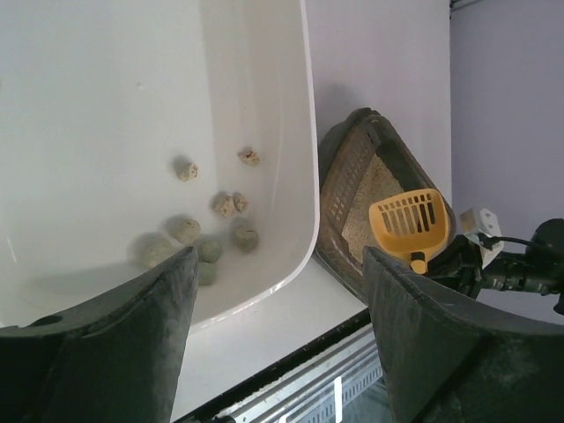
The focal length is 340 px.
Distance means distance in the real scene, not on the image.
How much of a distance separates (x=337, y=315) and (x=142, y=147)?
1.398 ft

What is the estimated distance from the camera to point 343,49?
1.891 ft

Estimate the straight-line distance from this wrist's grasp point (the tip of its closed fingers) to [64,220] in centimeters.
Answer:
25.9

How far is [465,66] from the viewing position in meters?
0.928

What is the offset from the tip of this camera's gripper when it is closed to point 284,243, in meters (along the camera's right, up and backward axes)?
(0.002, -0.021, -0.281)

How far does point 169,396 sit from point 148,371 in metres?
0.023

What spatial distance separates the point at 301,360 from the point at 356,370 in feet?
0.529

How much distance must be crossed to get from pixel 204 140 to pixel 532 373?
0.395 meters

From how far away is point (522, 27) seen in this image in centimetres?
82.8

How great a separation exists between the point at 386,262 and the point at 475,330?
59 millimetres

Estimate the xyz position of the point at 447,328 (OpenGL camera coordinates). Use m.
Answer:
(0.034, -0.024, -0.071)

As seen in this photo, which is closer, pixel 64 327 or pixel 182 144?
pixel 64 327

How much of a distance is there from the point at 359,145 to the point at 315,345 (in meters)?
0.332

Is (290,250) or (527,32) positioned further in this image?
(527,32)

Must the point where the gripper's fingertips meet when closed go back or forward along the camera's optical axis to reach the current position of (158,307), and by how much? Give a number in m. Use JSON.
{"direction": "back", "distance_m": 0.047}

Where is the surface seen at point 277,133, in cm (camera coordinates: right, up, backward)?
(-0.9, 9.5, -41.3)

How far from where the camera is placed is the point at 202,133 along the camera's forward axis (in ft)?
1.324

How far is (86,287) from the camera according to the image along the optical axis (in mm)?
326

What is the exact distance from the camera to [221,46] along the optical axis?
0.415 metres

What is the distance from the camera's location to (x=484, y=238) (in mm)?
445

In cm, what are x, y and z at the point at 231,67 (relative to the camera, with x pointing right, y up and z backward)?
(-6.6, 18.0, -42.4)

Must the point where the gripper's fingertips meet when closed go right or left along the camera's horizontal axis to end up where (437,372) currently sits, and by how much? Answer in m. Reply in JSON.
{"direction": "right", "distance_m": 0.037}

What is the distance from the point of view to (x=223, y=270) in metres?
0.407

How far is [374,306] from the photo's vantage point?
12.8 cm

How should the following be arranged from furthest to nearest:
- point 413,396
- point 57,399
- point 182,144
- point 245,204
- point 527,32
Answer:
point 527,32 → point 245,204 → point 182,144 → point 413,396 → point 57,399

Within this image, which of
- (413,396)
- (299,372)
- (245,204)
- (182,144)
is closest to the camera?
(413,396)

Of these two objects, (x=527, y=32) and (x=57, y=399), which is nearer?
(x=57, y=399)
